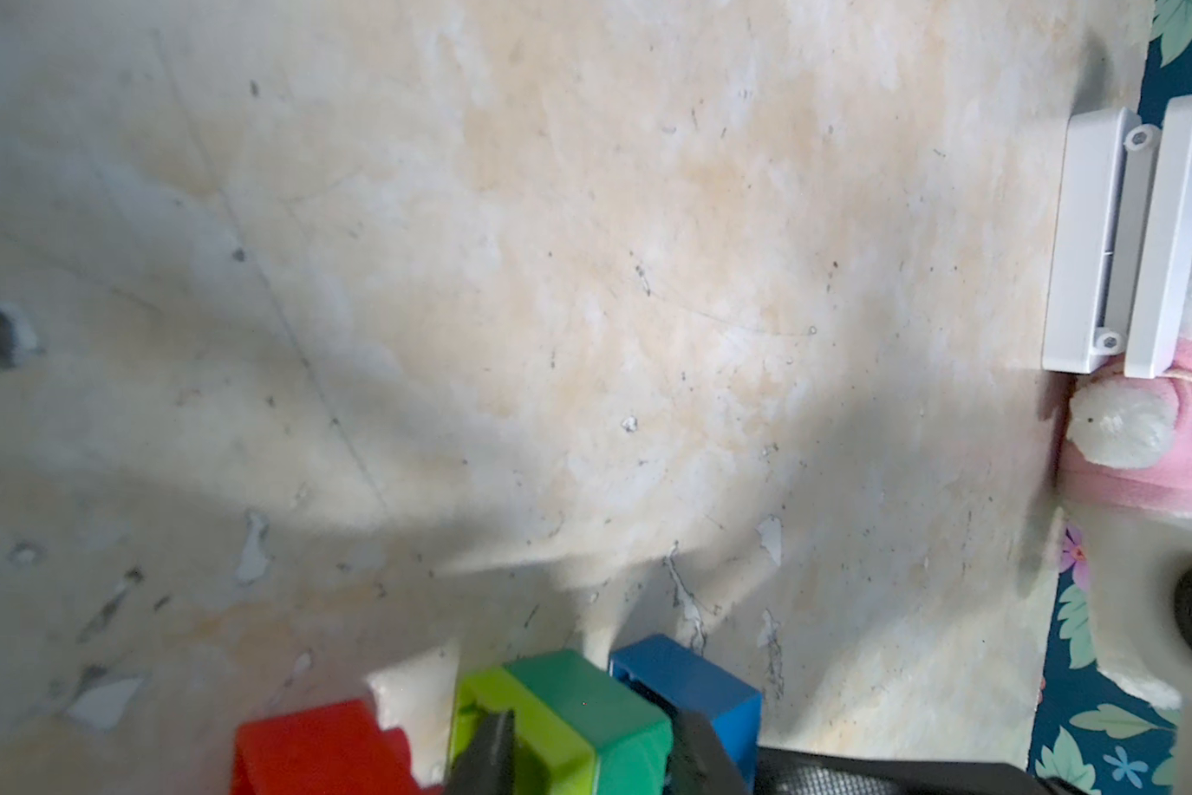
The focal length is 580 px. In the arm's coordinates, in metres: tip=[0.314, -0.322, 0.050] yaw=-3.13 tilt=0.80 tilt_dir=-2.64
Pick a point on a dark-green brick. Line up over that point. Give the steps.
Dark-green brick: at (609, 700)
Going straight down, the gripper lands at: (569, 717)
Error right in the picture ≈ 0.013 m
Error up in the picture ≈ -0.004 m
Picture right, in the arm's axes = (cos(yaw), sin(yaw)) = (cos(-3.13), sin(-3.13)) = (-1.000, -0.012)
Picture up, in the arm's axes = (-sin(yaw), cos(yaw)) = (0.012, -1.000)
Move = error right * picture right + error up * picture up = 0.013 * (-1.000, -0.012) + (-0.004) * (0.012, -1.000) = (-0.013, 0.004) m
New position = tip + move = (0.314, -0.322) + (-0.013, 0.004) = (0.301, -0.318) m
Distance to move = sqrt((-0.013)^2 + 0.004^2) = 0.014 m
Lined up before the move (within 0.02 m)? 0.014 < 0.02, so yes
